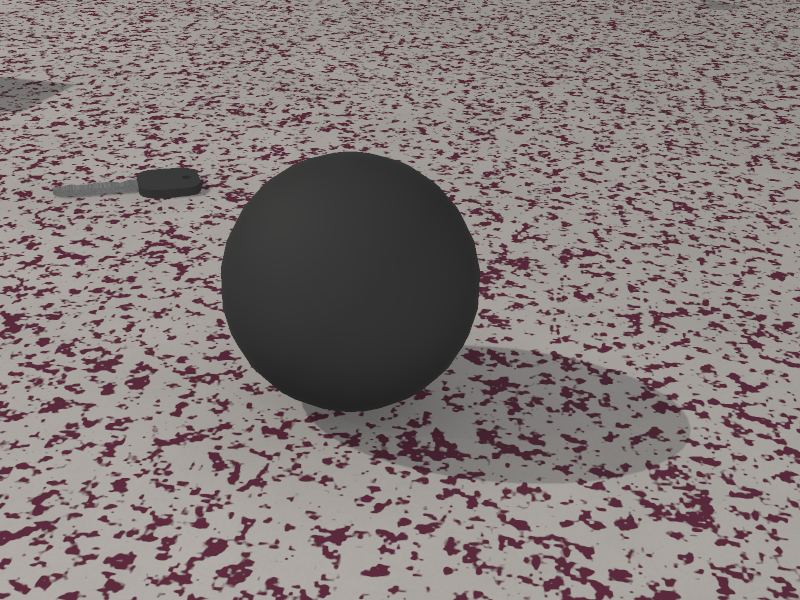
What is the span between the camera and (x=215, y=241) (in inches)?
15.61

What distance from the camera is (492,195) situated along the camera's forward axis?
445 millimetres

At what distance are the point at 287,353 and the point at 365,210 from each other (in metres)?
0.039

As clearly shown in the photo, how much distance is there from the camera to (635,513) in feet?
0.854

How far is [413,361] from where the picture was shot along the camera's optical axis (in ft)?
0.882

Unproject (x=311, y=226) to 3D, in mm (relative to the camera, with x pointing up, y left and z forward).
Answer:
(17, 21, 261)

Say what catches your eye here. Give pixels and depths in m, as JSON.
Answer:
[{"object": "key", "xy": [143, 184], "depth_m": 0.436}]

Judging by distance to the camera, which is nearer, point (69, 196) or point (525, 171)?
point (69, 196)

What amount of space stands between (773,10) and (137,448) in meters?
0.654

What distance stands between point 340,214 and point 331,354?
0.033 meters

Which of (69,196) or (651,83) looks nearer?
(69,196)

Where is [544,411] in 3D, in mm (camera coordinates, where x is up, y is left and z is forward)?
(-30, -39, 300)

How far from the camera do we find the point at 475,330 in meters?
0.341

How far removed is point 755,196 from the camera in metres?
0.452

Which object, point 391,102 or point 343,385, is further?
point 391,102

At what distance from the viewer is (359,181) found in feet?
0.876

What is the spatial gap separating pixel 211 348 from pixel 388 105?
25.8 centimetres

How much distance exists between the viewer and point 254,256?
266mm
